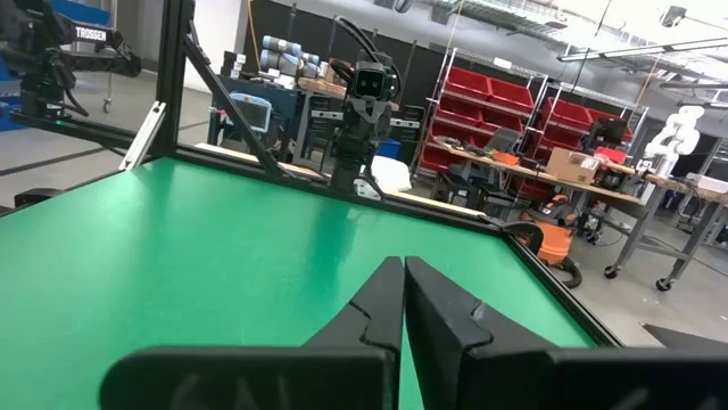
**How much farther than the point at (x=58, y=318) is the point at (x=82, y=234) from the camera? Round it.**
11 cm

**Between the point at (x=46, y=239) and the point at (x=145, y=236), which is nearer the lens?**
The point at (x=46, y=239)

**Between the point at (x=150, y=220) and the point at (x=15, y=162), what's closest to the camera?**
The point at (x=150, y=220)

**In this image, is the point at (x=41, y=253) over 20 cm away from the camera?**
Yes

**Determine the distance from the point at (x=82, y=234) to the point at (x=41, y=253). Round it.**
5 cm

**Distance, the point at (x=150, y=220) to the point at (x=58, y=318)? Round it.**
20 cm

